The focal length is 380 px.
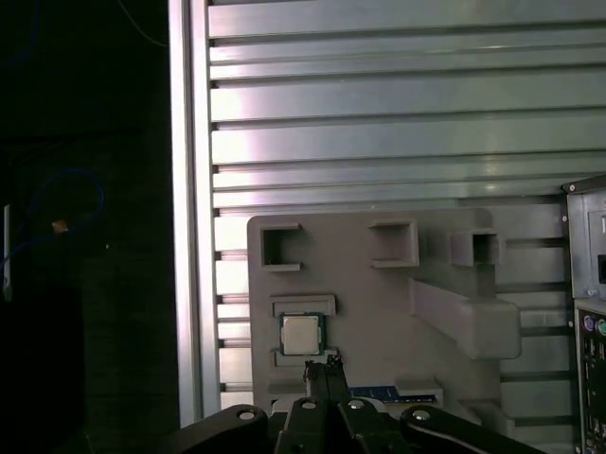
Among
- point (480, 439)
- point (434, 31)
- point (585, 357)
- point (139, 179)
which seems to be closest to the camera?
point (480, 439)

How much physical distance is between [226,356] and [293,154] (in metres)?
0.194

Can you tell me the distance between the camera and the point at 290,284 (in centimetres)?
33.4

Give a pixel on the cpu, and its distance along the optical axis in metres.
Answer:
(300, 333), 0.318 metres

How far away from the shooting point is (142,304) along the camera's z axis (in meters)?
1.206

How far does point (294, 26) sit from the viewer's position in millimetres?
346

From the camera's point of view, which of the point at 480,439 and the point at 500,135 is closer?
the point at 480,439

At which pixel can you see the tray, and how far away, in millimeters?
(379, 313), 331 millimeters

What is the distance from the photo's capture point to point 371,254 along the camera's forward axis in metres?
0.332

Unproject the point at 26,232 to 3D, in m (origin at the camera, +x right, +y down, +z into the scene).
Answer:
(-0.916, 0.002, 1.223)

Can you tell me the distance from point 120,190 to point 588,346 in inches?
49.72

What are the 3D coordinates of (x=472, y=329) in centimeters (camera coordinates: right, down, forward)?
(8.7, 5.1, 19.2)

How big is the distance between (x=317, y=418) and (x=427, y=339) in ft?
0.847

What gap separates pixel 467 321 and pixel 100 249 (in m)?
1.269

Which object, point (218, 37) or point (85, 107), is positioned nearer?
point (218, 37)

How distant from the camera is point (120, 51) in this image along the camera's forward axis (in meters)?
1.238

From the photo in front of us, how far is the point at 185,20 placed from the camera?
352 millimetres

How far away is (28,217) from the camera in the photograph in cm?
122.3

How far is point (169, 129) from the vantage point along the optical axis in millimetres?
1225
